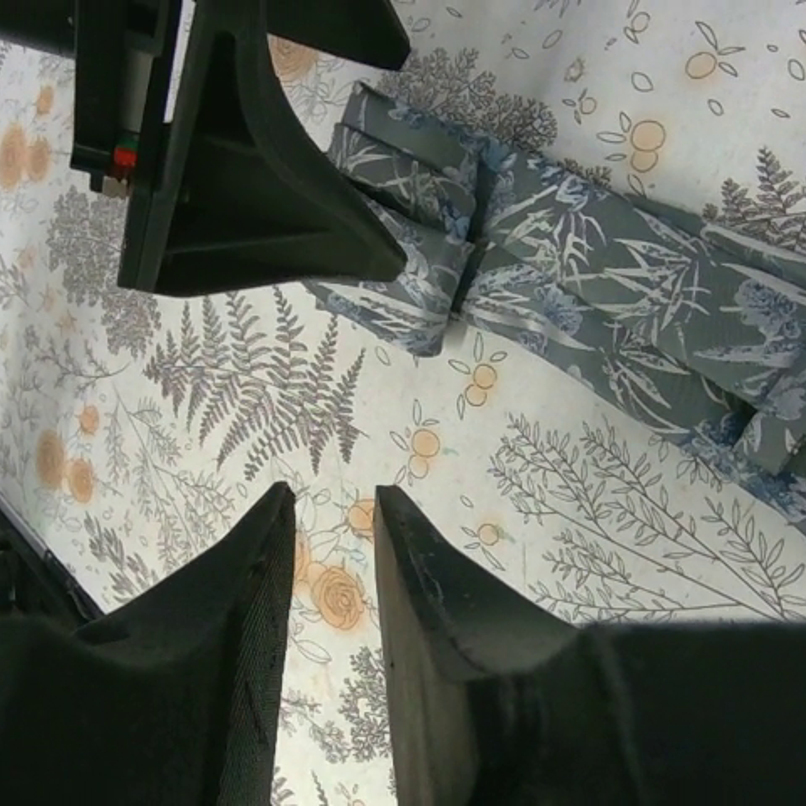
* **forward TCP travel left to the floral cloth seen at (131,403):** 7.5 in
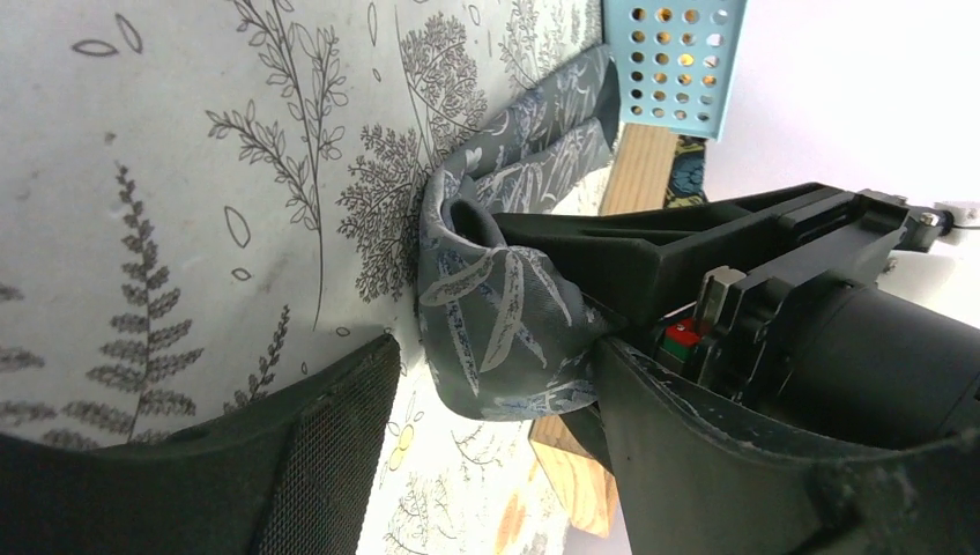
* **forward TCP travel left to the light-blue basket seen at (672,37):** 9.0 in
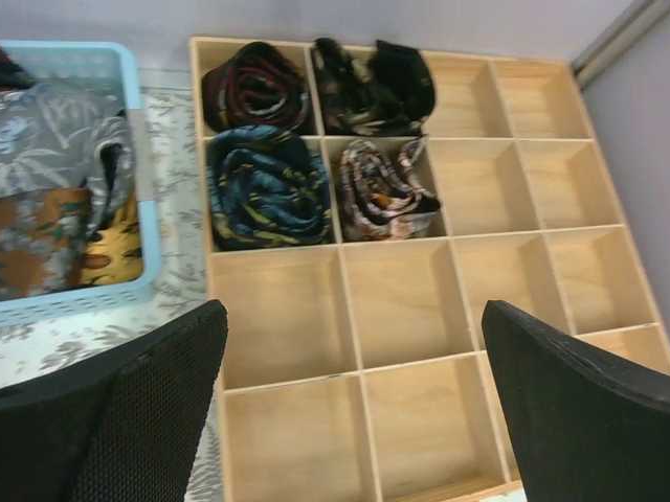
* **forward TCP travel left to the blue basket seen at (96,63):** 11.0 in
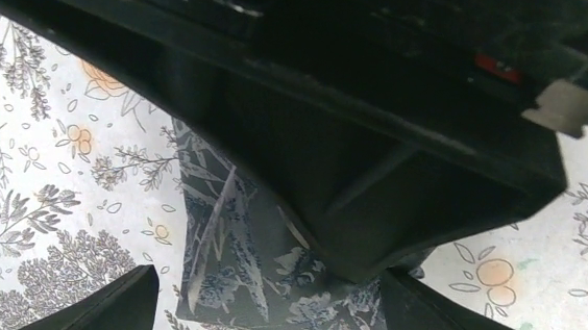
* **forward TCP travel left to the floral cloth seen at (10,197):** 4.2 in
